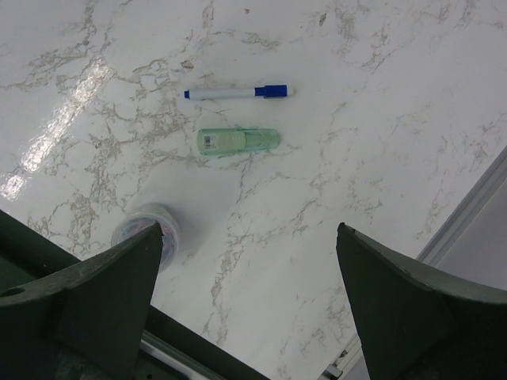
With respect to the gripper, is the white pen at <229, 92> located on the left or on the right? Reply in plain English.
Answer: With the gripper as reference, the white pen at <229, 92> sits to the left.
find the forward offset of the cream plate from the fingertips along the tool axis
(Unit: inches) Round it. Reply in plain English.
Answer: I can't spot any cream plate.
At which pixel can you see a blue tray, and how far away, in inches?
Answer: I don't see a blue tray.
